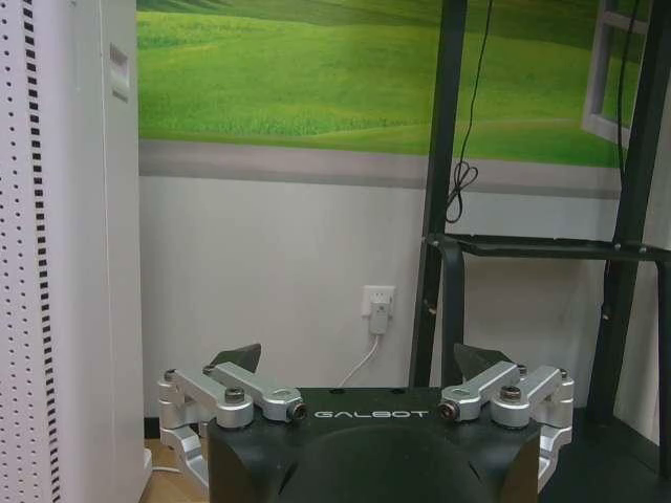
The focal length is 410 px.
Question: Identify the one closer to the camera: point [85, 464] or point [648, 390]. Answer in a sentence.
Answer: Between point [85, 464] and point [648, 390], the one more in the foreground is point [85, 464].

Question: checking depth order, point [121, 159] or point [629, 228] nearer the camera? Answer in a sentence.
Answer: Depth-wise, of point [121, 159] and point [629, 228], the nearer is point [121, 159].

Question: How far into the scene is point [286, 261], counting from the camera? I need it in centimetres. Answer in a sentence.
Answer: Point [286, 261] has a depth from the camera of 105 centimeters.

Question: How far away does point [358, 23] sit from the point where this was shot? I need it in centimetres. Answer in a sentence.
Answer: The range from the camera to point [358, 23] is 98 centimeters.

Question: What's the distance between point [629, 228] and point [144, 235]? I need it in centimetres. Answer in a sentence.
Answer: A straight line from point [629, 228] to point [144, 235] would be 120 centimeters long.

